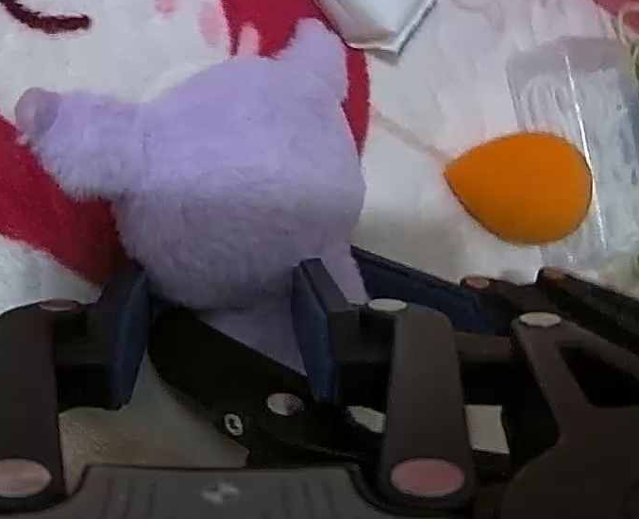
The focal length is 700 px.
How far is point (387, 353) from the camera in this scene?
4.29 inches

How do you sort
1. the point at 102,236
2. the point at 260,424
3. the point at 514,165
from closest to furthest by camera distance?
the point at 260,424 → the point at 102,236 → the point at 514,165

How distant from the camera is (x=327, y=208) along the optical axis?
0.159m

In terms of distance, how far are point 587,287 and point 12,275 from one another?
15.4cm

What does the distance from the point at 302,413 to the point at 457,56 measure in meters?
0.163

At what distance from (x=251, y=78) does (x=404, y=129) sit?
86 mm

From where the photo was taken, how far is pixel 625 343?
0.581ft

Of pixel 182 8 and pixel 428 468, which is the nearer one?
pixel 428 468

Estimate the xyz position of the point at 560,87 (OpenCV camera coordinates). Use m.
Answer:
(0.093, -0.061, 0.251)

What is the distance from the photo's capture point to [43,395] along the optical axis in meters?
0.079

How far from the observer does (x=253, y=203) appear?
0.148 metres

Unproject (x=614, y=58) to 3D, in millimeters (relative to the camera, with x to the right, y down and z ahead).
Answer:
(129, -79, 275)

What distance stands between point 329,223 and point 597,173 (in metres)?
0.142

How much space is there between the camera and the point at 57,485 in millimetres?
65

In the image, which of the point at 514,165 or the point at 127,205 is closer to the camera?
the point at 127,205

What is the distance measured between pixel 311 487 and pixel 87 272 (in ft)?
0.337

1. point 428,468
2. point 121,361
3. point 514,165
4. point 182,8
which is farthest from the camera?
point 514,165

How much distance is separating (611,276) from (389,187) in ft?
0.437

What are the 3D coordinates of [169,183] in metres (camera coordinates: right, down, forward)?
(-0.031, -0.016, 0.144)

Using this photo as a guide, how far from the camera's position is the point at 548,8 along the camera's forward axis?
28.9 centimetres

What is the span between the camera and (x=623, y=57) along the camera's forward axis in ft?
0.922

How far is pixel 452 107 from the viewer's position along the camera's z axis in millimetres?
246

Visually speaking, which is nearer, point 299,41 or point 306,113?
point 306,113
